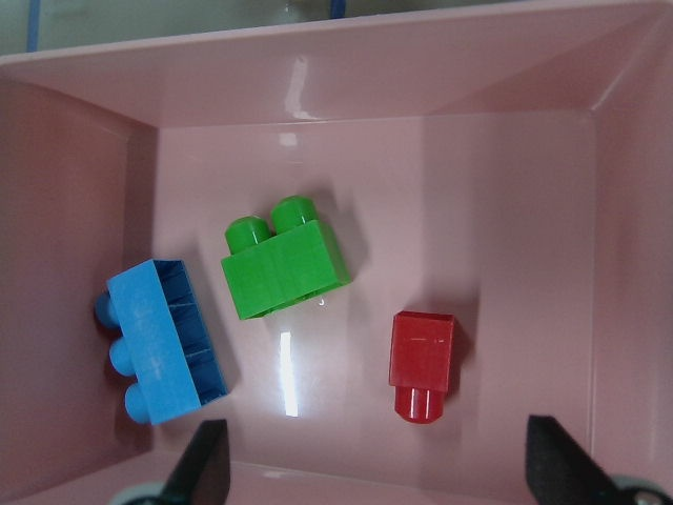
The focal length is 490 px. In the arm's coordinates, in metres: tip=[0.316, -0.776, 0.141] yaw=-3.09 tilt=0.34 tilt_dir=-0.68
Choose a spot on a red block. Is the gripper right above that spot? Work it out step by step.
Red block: at (422, 336)
Going straight down, the gripper lands at: (411, 382)
Gap right in the image ~ 0.006 m
Gap up in the image ~ 0.025 m
Image right, in the arm's axes = (cos(yaw), sin(yaw)) = (cos(-3.09), sin(-3.09)) = (-0.999, -0.052)
Image up, in the arm's axes = (-sin(yaw), cos(yaw)) = (0.052, -0.999)
Move = gap right * image right + gap up * image up = 0.006 * (-0.999, -0.052) + 0.025 * (0.052, -0.999) = (-0.005, -0.025) m
New position = tip + move = (0.316, -0.776) + (-0.005, -0.025) = (0.311, -0.801) m
Distance to move = sqrt((-0.005)**2 + (-0.025)**2) = 0.025 m
Lined up (within 0.02 m)? 0.025 >= 0.02, so no
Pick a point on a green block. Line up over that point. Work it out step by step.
Green block: at (284, 268)
Going straight down, the gripper lands at: (411, 382)
Gap right in the image ~ -0.069 m
Gap up in the image ~ 0.063 m
Image right, in the arm's axes = (cos(yaw), sin(yaw)) = (cos(-3.09), sin(-3.09)) = (-0.999, -0.052)
Image up, in the arm's axes = (-sin(yaw), cos(yaw)) = (0.052, -0.999)
Move = gap right * image right + gap up * image up = -0.069 * (-0.999, -0.052) + 0.063 * (0.052, -0.999) = (0.072, -0.059) m
New position = tip + move = (0.316, -0.776) + (0.072, -0.059) = (0.388, -0.835) m
Distance to move = sqrt(0.072**2 + (-0.059)**2) = 0.093 m
Lined up before the move (within 0.02 m)? 0.093 >= 0.02, so no
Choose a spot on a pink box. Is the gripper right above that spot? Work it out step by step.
Pink box: at (480, 152)
Going straight down, the gripper lands at: (411, 382)
Gap right in the image ~ 0.042 m
Gap up in the image ~ 0.128 m
Image right, in the arm's axes = (cos(yaw), sin(yaw)) = (cos(-3.09), sin(-3.09)) = (-0.999, -0.052)
Image up, in the arm's axes = (-sin(yaw), cos(yaw)) = (0.052, -0.999)
Move = gap right * image right + gap up * image up = 0.042 * (-0.999, -0.052) + 0.128 * (0.052, -0.999) = (-0.035, -0.130) m
New position = tip + move = (0.316, -0.776) + (-0.035, -0.130) = (0.281, -0.906) m
Distance to move = sqrt((-0.035)**2 + (-0.130)**2) = 0.135 m
Lined up (within 0.02 m)? 0.135 >= 0.02, so no
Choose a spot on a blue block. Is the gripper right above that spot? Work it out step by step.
Blue block: at (164, 347)
Going straight down, the gripper lands at: (411, 382)
Gap right in the image ~ -0.148 m
Gap up in the image ~ 0.018 m
Image right, in the arm's axes = (cos(yaw), sin(yaw)) = (cos(-3.09), sin(-3.09)) = (-0.999, -0.052)
Image up, in the arm's axes = (-sin(yaw), cos(yaw)) = (0.052, -0.999)
Move = gap right * image right + gap up * image up = -0.148 * (-0.999, -0.052) + 0.018 * (0.052, -0.999) = (0.149, -0.010) m
New position = tip + move = (0.316, -0.776) + (0.149, -0.010) = (0.465, -0.786) m
Distance to move = sqrt(0.149**2 + (-0.010)**2) = 0.149 m
Lined up (within 0.02 m)? 0.149 >= 0.02, so no
